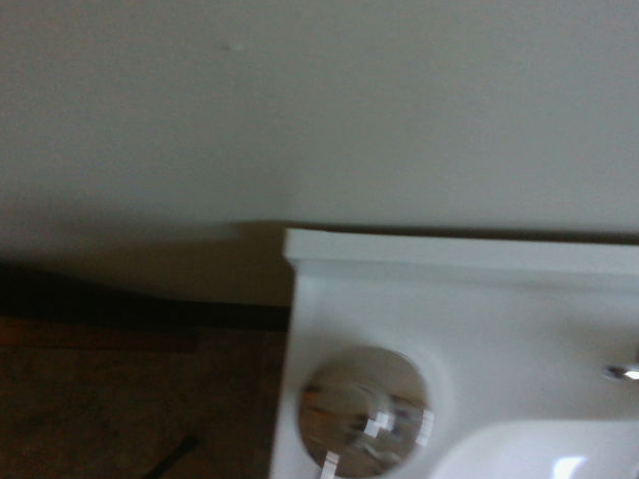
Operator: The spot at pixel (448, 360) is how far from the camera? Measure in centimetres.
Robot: 41.3 cm
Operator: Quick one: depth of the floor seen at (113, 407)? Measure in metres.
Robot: 1.357 m
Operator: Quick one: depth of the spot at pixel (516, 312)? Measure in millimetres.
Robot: 411 mm
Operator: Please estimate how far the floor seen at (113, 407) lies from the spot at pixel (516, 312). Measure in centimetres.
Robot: 114.9 cm
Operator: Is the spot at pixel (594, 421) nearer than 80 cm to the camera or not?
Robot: yep
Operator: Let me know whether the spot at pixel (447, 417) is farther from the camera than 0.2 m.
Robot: yep
